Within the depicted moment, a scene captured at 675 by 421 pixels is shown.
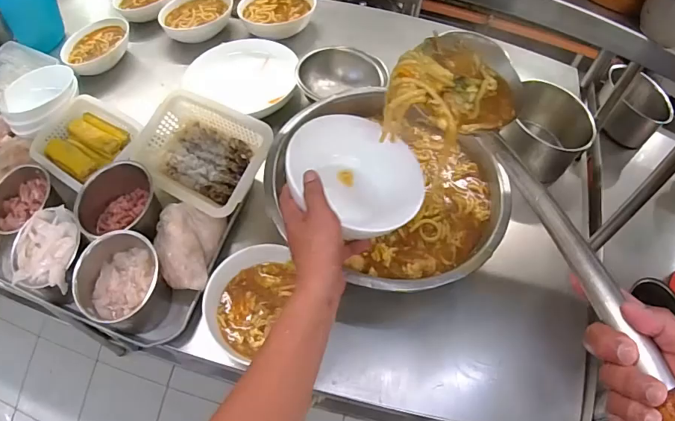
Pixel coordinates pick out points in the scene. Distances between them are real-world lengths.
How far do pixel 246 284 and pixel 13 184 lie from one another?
20.35 inches

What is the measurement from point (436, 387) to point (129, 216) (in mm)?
560

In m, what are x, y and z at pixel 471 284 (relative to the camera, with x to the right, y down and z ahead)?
(0.208, 0.113, 0.683)

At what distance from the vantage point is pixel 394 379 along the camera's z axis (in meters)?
0.620

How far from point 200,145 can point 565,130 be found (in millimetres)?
680

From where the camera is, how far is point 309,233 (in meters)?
0.472

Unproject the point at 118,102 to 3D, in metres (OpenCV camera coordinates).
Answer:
(-0.476, -0.250, 0.903)

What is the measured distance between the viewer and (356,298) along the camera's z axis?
67.9 cm

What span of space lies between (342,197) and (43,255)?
469mm

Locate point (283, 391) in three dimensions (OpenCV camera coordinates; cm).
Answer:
(-5.0, 15.8, 37.9)

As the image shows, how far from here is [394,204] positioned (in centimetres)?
56.2

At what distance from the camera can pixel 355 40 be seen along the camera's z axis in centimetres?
101.3

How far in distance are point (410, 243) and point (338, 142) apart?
0.182m

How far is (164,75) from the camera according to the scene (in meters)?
0.934

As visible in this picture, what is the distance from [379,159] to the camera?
0.587 m

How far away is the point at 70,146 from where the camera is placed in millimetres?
771

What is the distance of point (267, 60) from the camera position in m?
0.931

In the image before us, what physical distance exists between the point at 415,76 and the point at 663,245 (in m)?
0.699
